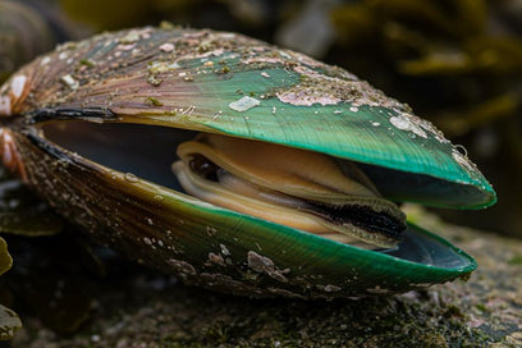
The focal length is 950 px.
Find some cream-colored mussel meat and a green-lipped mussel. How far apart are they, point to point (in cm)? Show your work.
Cream-colored mussel meat: pixel (288, 189), depth ~ 19.0 cm
Green-lipped mussel: pixel (236, 163), depth ~ 19.5 cm
Gap in the image plane ~ 1.2 cm
Depth gap = 19.5 - 19.0 = 0.5 cm
Total distance = sqrt(gap in the image plane**2 + depth gap**2) = sqrt(1.2**2 + 0.5**2) = 1.3 cm
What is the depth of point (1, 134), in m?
0.211
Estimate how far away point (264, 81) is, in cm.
18.8
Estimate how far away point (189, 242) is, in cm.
18.3
